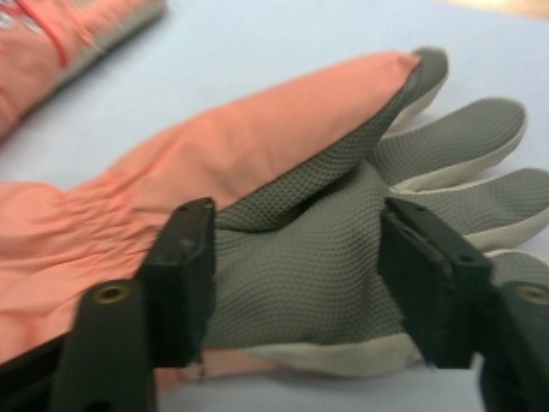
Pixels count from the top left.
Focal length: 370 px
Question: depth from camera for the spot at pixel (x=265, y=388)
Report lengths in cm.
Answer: About 13.7 cm.

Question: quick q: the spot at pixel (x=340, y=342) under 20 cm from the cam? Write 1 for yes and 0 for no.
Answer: 1

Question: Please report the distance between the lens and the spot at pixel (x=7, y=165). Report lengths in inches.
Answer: Roughly 7.3 in from the viewpoint.

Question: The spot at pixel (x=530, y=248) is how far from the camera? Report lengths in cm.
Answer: Its depth is about 15.9 cm.

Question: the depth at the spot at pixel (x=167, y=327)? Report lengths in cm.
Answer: I'd say 6.9 cm.

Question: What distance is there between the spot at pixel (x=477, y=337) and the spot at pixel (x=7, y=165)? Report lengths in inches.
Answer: 8.3 in

